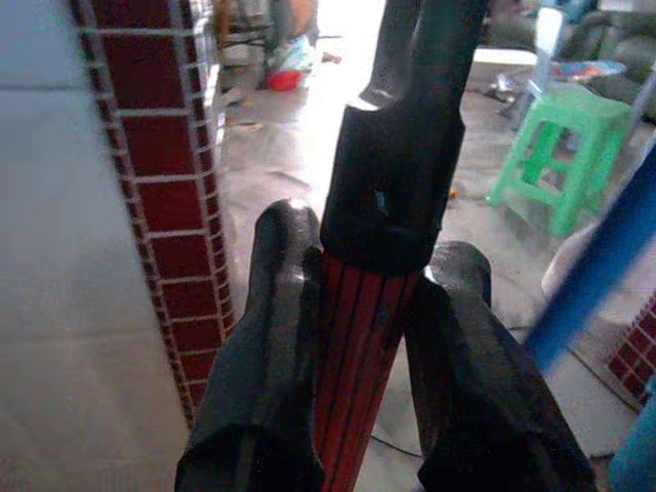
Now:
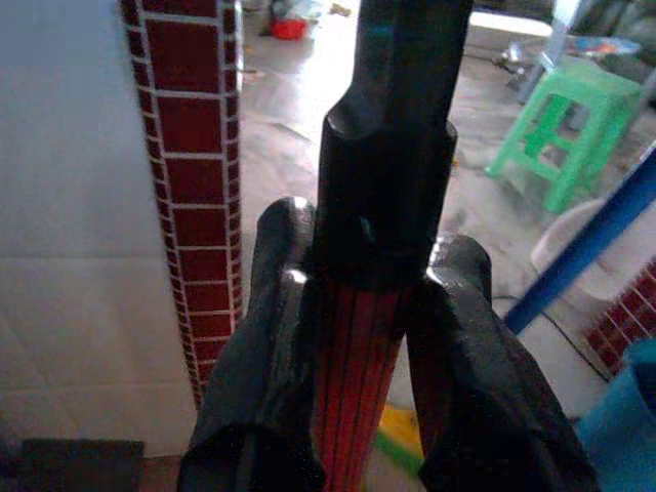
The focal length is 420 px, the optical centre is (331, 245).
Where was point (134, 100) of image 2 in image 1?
[114, 186]
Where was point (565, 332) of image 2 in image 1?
[585, 361]
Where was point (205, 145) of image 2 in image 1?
[186, 221]
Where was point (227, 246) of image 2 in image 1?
[218, 315]
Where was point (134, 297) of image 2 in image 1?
[131, 371]
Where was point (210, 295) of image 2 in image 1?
[207, 364]
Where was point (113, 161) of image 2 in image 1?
[98, 243]
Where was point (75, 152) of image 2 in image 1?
[61, 238]
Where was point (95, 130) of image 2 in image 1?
[79, 216]
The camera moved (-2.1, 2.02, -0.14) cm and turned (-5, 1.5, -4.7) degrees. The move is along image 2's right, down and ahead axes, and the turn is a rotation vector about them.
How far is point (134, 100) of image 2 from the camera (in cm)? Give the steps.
In image 1: (114, 186)
Lens distortion: small
Without the rotation = (114, 186) rotated by (5, -1.5, 4.7) degrees = (103, 128)
Parallax in x = 103 - 134 = -31 px
Pixels from centre = 103 - 331 = -228 px
Depth = (focal length * move right - pixels from centre * move ahead) / parallax = (420 * (-2.1) - (-228) * (-0.14)) / (-31) = (-882 - 31.92) / (-31) = -913.92 / (-31) = 29.5 cm
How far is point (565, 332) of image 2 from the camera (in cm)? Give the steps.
In image 1: (585, 361)
Lens distortion: small
Without the rotation = (585, 361) rotated by (5, -1.5, 4.7) degrees = (557, 340)
Parallax in x = 557 - 565 = -8 px, too small to triangulate
Depth by eye: about 100.9 cm
